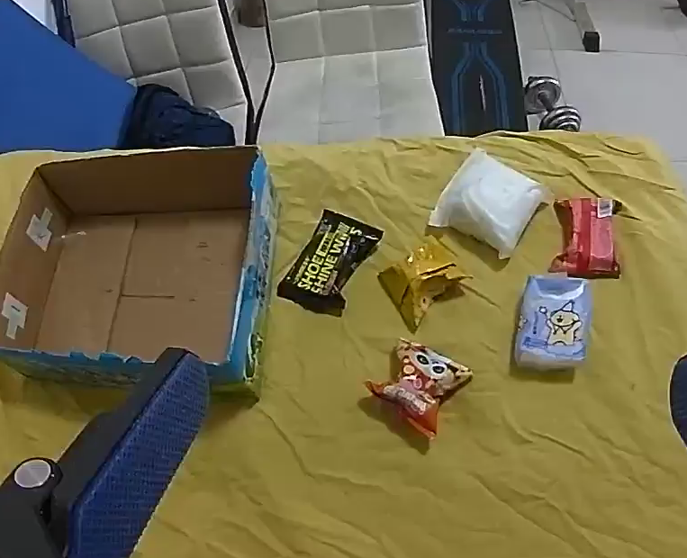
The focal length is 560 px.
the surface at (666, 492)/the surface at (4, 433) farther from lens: The surface at (4, 433)
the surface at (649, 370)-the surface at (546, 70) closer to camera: The surface at (649, 370)
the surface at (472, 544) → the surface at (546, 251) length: 13.2 inches
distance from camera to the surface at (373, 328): 23.3 inches
